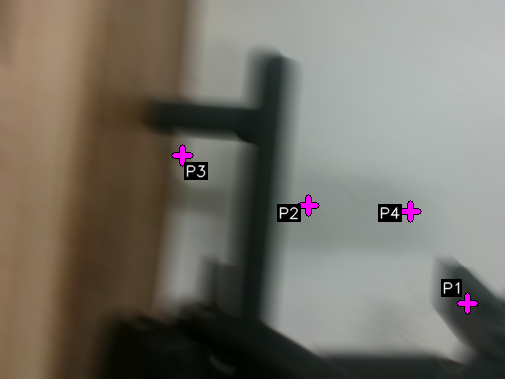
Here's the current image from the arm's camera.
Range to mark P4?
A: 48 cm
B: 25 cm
B

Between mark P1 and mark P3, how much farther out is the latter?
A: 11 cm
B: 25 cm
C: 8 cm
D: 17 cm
A

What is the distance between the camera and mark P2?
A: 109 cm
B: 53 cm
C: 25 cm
C

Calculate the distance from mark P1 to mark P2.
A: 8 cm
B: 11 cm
B

